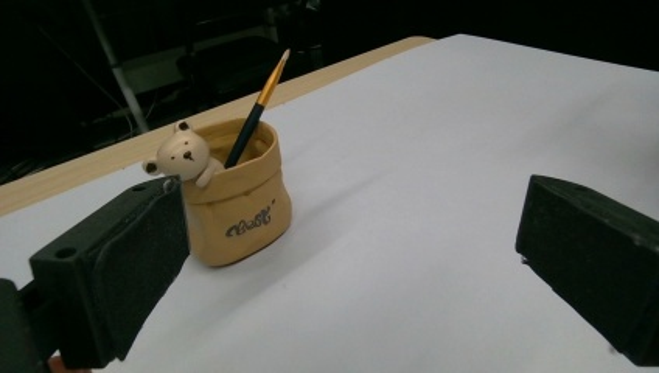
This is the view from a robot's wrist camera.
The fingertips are 4.8 inches off the work surface.
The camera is 7.7 inches above the work surface.
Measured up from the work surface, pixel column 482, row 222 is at 0.0 inches.
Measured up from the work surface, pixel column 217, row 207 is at 2.2 inches.
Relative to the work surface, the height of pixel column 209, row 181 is 2.9 inches.
